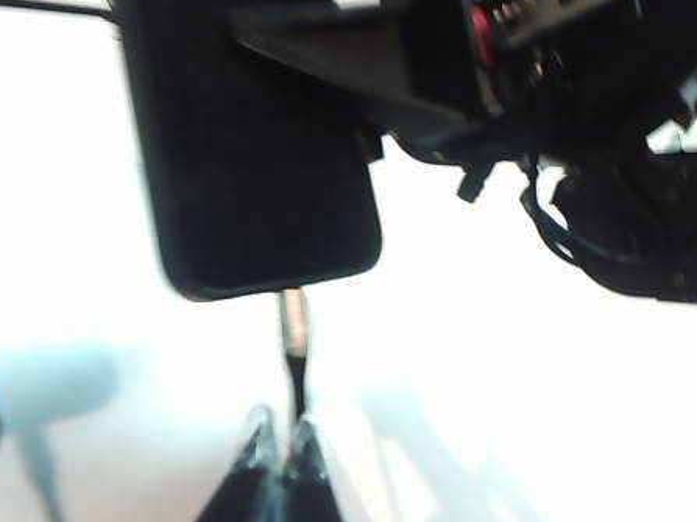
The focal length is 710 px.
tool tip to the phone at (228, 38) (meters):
0.14
